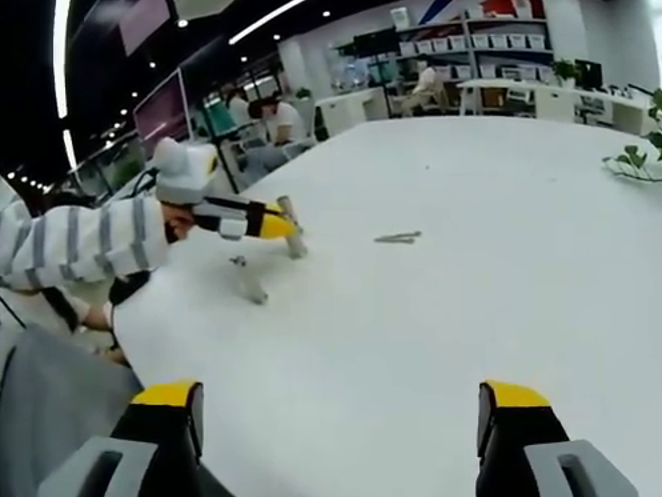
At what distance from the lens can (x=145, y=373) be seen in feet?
0.886

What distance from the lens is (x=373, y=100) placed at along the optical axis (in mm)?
3539

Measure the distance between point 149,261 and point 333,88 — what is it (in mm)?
5663

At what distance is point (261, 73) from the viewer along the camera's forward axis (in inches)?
194.94

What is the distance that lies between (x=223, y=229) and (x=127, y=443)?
263mm

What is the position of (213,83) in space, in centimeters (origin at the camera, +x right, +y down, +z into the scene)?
(-86.2, -123.4, 170.8)

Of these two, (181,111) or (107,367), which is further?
(181,111)

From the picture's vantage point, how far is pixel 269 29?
4.550 metres

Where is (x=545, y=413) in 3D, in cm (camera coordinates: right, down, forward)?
(10.4, 7.8, 8.9)

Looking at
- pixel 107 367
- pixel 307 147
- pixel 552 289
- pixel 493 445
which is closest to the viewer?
pixel 493 445

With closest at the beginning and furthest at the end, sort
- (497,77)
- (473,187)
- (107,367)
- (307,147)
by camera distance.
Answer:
(107,367)
(473,187)
(307,147)
(497,77)

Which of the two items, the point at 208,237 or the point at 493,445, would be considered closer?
the point at 493,445

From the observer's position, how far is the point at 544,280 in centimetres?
22.7

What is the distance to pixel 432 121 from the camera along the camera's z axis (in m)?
0.901

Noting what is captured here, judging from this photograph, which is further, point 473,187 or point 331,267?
point 473,187

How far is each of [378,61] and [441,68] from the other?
161.1 cm

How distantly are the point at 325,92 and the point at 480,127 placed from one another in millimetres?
5182

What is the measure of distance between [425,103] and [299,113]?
2309 mm

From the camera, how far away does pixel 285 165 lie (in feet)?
2.790

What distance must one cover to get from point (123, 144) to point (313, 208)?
554.1cm

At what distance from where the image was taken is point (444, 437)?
14.9cm

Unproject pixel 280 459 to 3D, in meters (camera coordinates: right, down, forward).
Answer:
(-0.038, 0.155, 0.165)

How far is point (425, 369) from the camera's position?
200mm
